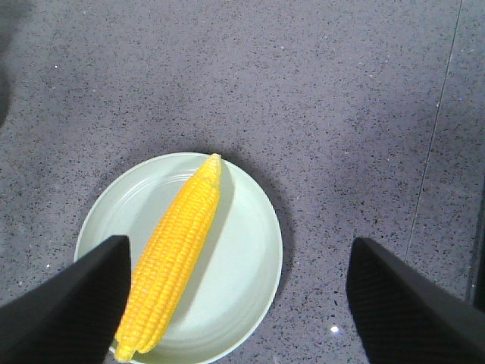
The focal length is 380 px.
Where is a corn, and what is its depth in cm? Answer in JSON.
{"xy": [167, 262], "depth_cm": 31.9}
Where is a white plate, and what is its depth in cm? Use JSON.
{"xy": [228, 296], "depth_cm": 34.5}
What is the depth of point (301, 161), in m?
0.393
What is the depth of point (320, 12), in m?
0.464
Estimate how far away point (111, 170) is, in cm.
41.6
